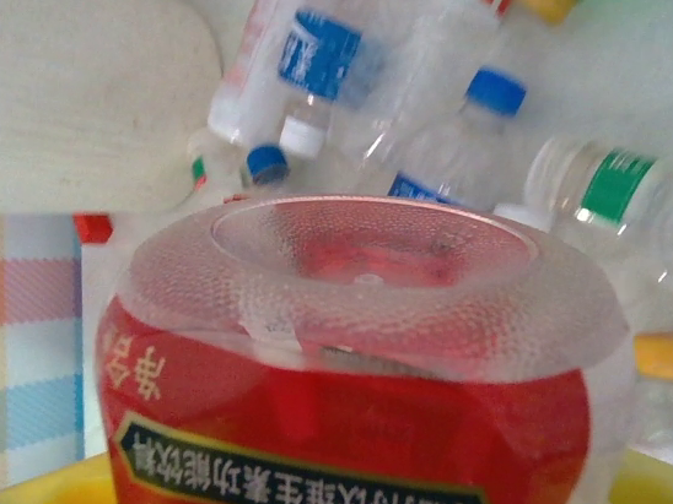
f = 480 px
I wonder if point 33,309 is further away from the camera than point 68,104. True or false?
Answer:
True.
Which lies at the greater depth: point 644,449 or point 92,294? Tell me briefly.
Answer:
In this photo, of point 644,449 and point 92,294, the more distant one is point 92,294.
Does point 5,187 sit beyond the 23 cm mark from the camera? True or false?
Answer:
True.
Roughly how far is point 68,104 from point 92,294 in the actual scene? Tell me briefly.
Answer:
Point 68,104 and point 92,294 are 36.6 cm apart.
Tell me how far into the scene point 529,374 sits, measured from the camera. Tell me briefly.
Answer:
Point 529,374 lies at roughly 5.0 cm from the camera.
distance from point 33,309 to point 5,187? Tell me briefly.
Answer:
distance from point 33,309 to point 5,187 is roughly 39.3 cm
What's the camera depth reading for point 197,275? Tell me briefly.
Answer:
The camera is separated from point 197,275 by 6.7 cm.
